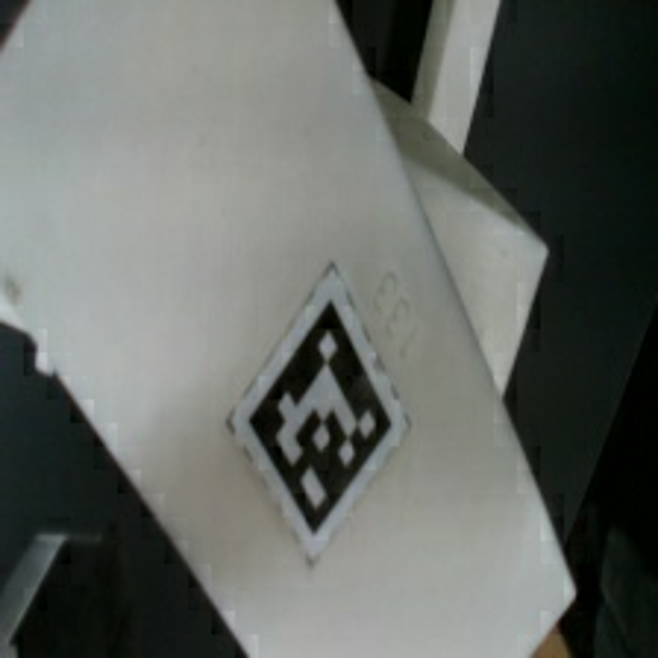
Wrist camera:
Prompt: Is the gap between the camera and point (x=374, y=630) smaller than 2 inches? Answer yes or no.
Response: No

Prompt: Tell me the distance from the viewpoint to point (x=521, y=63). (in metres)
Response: Approx. 0.252 metres

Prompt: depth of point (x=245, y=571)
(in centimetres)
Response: Approx. 9.1 centimetres

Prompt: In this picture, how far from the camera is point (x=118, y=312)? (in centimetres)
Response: Approx. 7.8 centimetres

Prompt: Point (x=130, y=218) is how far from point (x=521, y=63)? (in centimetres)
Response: Approx. 23.2 centimetres

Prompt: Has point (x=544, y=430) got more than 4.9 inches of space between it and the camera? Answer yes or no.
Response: Yes

